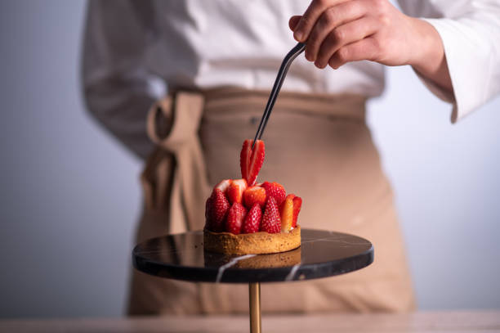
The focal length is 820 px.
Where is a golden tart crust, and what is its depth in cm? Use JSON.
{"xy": [252, 242], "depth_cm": 68.7}
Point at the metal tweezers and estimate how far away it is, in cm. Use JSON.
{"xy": [277, 87], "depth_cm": 71.1}
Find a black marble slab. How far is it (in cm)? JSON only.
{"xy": [253, 267], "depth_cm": 61.2}
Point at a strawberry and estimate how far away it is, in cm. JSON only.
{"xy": [252, 159], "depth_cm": 74.9}
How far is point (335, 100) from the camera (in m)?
0.951
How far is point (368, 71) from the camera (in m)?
0.947
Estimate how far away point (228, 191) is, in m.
0.726
